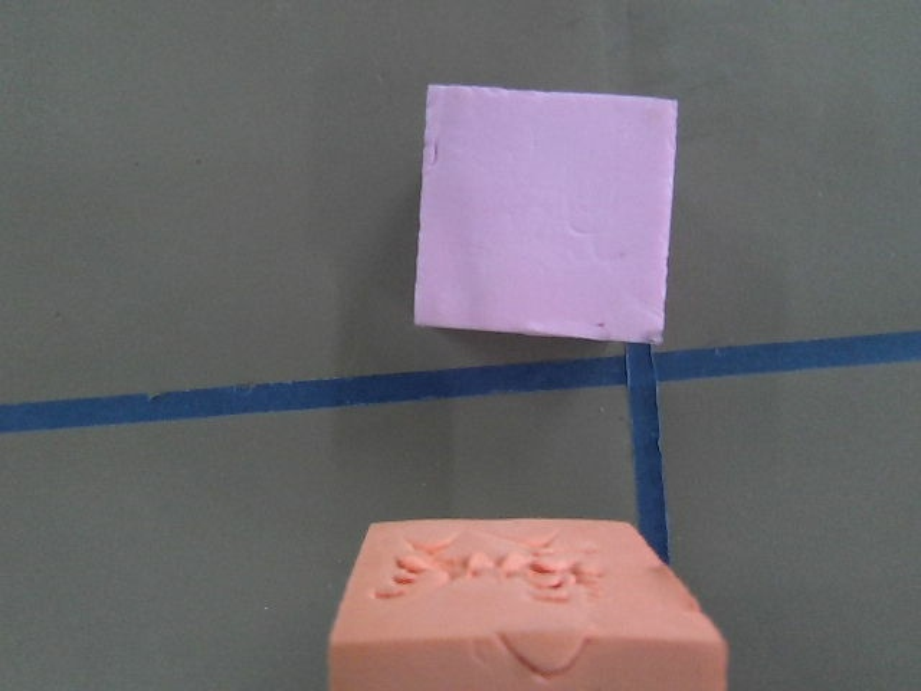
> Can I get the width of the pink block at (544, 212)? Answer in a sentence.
The real width of the pink block at (544, 212) is roughly 6.2 centimeters.
